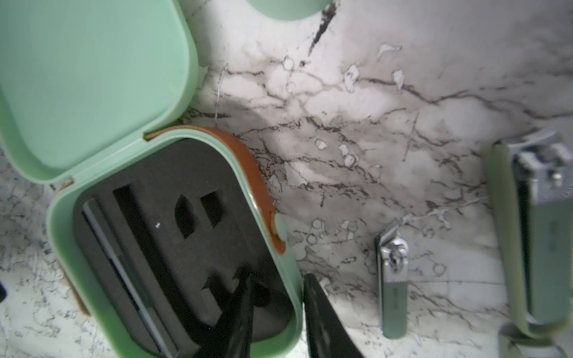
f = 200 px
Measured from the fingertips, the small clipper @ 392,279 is 50 mm away.
